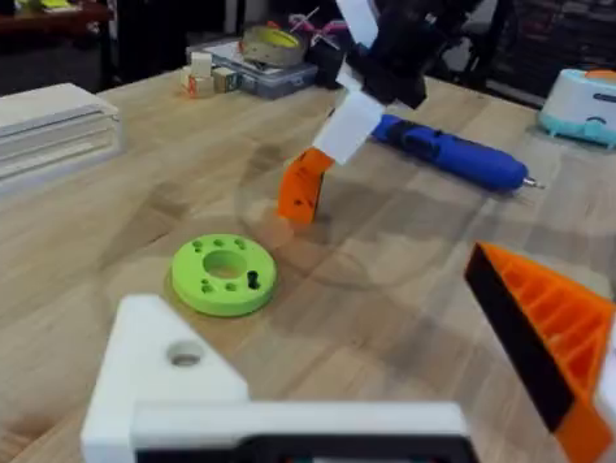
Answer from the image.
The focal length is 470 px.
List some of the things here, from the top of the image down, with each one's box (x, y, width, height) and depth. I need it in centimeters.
tape roll: [240, 26, 67, 42], 74.6 cm
small wooden block: [191, 52, 21, 26], 69.8 cm
small wooden block: [212, 68, 28, 24], 74.6 cm
small wooden block: [187, 75, 27, 23], 71.7 cm
blue electric screwdriver: [373, 114, 170, 77], 57.1 cm
green plastic ring: [172, 234, 105, 83], 41.3 cm

